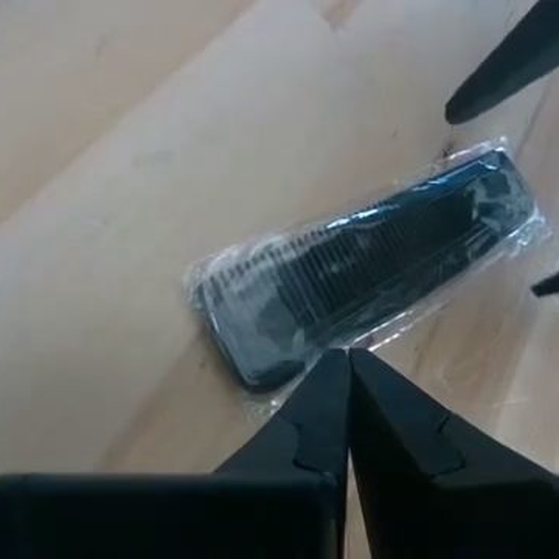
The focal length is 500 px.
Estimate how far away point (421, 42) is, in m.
0.17
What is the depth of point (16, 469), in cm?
8.8
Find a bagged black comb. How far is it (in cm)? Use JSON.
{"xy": [302, 289], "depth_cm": 12.4}
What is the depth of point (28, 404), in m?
0.09
